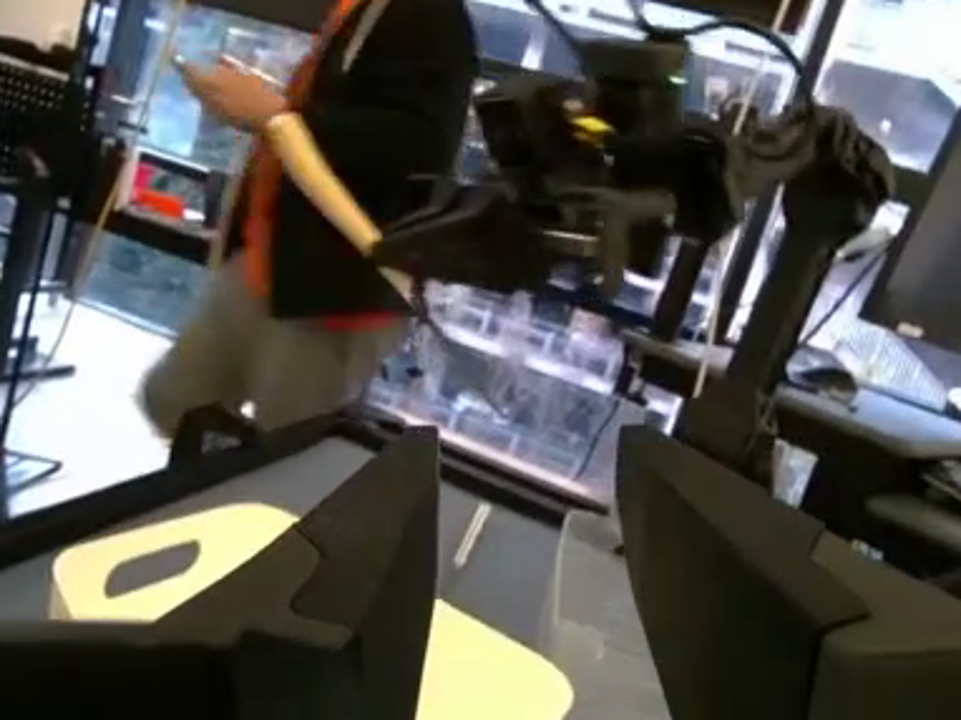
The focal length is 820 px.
To put the white tray at pixel x=267, y=585 at the image centre by sliding the object itself, should it move left or right? Right
Which way should a virtual pan shift the view, right or left, so that the pale yellow utensil at pixel x=323, y=182 drifts toward the centre? Left
If the pale yellow utensil at pixel x=323, y=182 were nudged toward the picture's centre line, which way would it travel, left or right? Right
